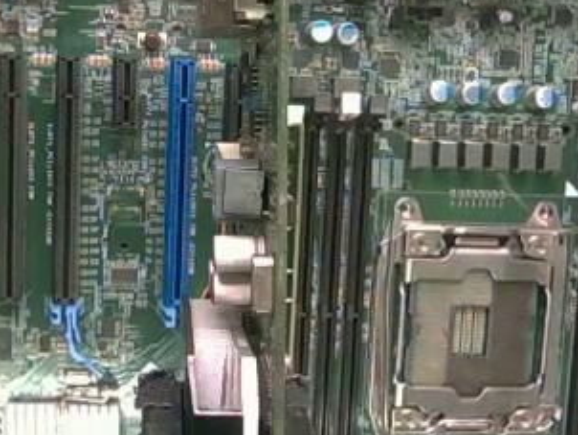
Check whether the distance from the camera to the single gpu @ 228,386 exceeds 9 cm.
yes
Please tell me the depth of point 27,158 as seen from the camera. Use centimeters. Just the number.
26.4
How far is point 186,267 from me, looking through this camera in centimeters? Just the number.
27.9
How far apart, point to point, are the single gpu @ 228,386 and point 322,388 in centimeters? Just the number.
17.7
